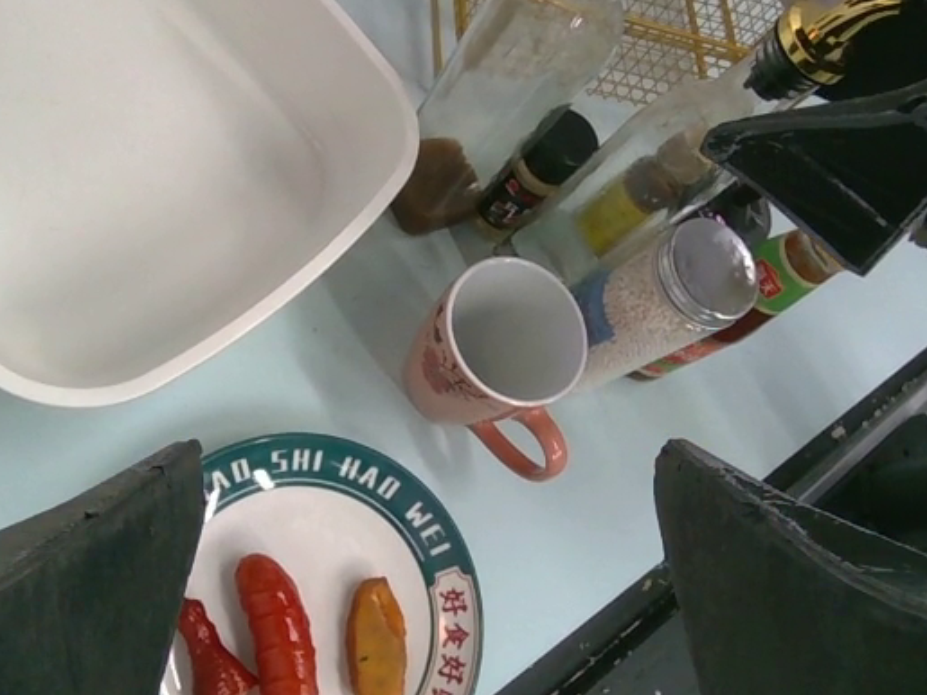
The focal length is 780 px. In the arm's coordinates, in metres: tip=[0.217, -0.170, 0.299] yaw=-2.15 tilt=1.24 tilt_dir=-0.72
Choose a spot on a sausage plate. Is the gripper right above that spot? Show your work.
Sausage plate: pixel (337, 461)
Going straight down, the gripper lands at: (238, 566)
Error right in the image ≈ 0.050 m
Error up in the image ≈ 0.058 m
Image right, in the arm's axes = (cos(yaw), sin(yaw)) = (cos(-2.15), sin(-2.15)) = (-0.547, -0.837)
Image up, in the arm's axes = (-sin(yaw), cos(yaw)) = (0.837, -0.547)
Move = error right × image right + error up × image up = 0.050 × (-0.547, -0.837) + 0.058 × (0.837, -0.547) = (0.021, -0.074) m
Target = tip + move = (0.217, -0.170) + (0.021, -0.074) = (0.238, -0.244) m
Distance to move = √(0.021² + (-0.074)²) = 0.077 m
Lined up (within 0.02 m)? 0.077 ≥ 0.02, so no
